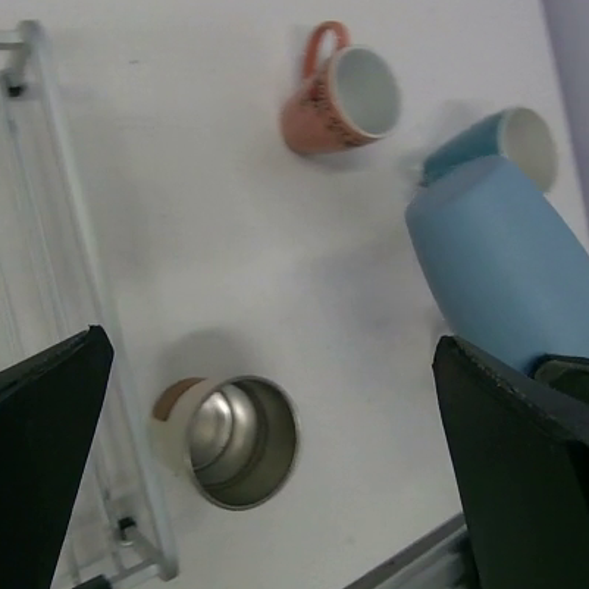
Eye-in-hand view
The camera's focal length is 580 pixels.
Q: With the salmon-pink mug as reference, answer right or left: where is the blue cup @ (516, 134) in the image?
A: Right
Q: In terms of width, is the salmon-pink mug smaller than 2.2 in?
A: No
